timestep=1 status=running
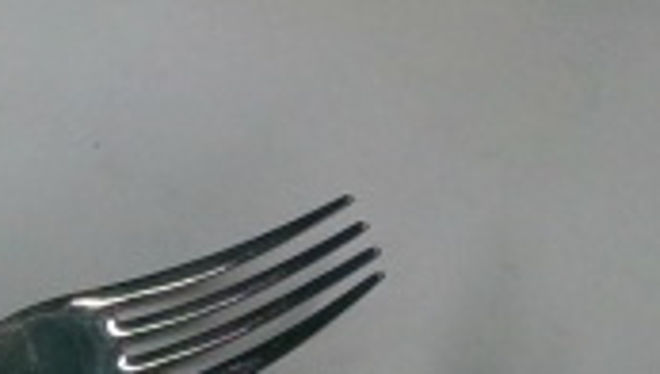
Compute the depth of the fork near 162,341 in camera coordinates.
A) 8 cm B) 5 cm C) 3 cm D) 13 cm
D
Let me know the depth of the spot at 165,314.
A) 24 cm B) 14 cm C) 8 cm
B
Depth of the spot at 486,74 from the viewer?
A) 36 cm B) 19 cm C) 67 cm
B
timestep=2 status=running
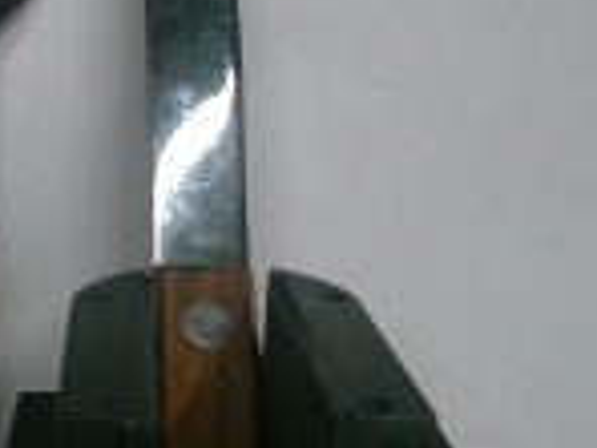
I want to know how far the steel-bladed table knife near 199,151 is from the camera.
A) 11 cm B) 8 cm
A
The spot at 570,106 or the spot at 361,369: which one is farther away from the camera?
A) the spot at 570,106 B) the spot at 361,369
A
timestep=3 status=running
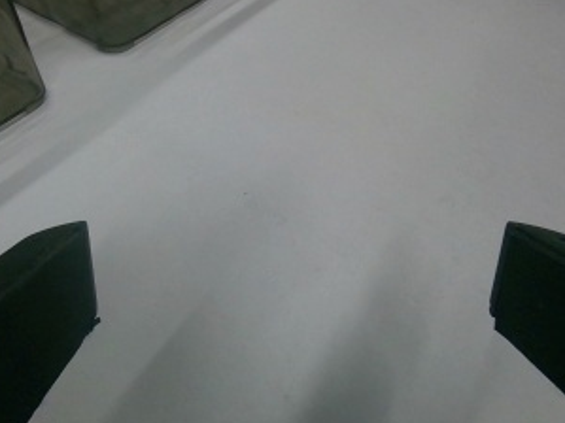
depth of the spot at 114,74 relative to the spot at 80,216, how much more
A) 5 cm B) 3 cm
A
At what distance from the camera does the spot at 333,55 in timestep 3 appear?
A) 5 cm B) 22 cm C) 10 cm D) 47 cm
B
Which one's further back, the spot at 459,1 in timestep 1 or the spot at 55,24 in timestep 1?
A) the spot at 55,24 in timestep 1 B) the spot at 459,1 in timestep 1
B
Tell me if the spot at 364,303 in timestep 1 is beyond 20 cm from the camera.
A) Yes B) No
B
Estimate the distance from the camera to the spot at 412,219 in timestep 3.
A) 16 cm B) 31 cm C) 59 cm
A
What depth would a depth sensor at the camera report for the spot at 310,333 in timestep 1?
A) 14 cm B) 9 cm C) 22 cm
A
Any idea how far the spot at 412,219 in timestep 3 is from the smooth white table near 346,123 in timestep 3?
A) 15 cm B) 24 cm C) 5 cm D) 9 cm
C
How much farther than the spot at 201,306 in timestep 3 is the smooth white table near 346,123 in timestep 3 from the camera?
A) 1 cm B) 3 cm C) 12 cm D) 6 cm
D
